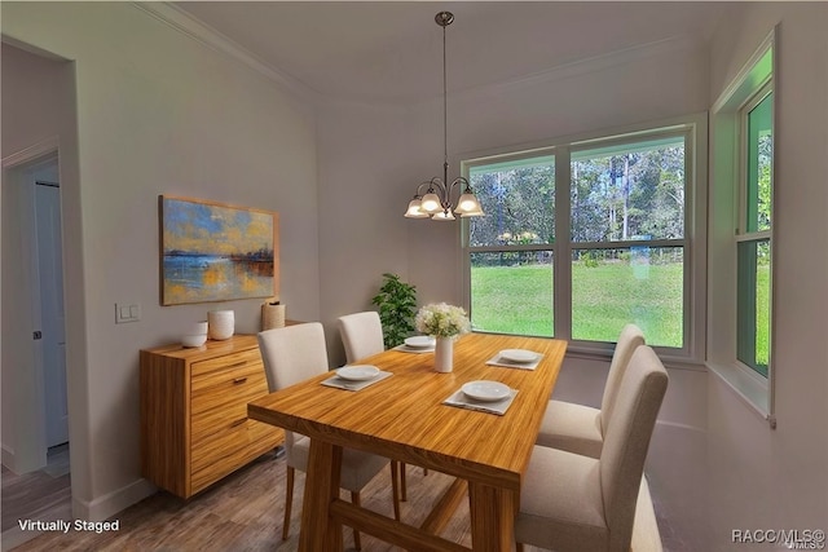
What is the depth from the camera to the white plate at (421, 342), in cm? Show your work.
Edges: (403, 342), (435, 342)
Physical span across the line of sight ≈ 21.3 cm
Span in pixels = 435 - 403 = 32 px
Focal length ≈ 350 px
Distance = focal length · physical span / span in pixels = 350 · 21.3 / 32 = 233.0 cm
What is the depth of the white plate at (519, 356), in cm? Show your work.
Edges: (499, 354), (538, 357)
Physical span across the line of sight ≈ 22.4 cm
Span in pixels = √((538 - 499)² + (357 - 354)²) = 39 px
Distance = focal length · physical span / span in pixels = 350 · 22.4 / 39 = 201.0 cm
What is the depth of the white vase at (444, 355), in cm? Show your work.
Edges: (444, 336), (443, 373)
Physical span across the line of sight ≈ 19.0 cm
Span in pixels = √((444 - 443)² + (373 - 336)²) = 37 px
Distance = focal length · physical span / span in pixels = 350 · 19.0 / 37 = 179.7 cm
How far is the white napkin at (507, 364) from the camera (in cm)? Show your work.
Edges: (486, 362), (540, 361)
Physical span across the line of sight ≈ 30.3 cm
Span in pixels = √((540 - 486)² + (362 - 361)²) = 54 px
Distance = focal length · physical span / span in pixels = 350 · 30.3 / 54 = 196.4 cm
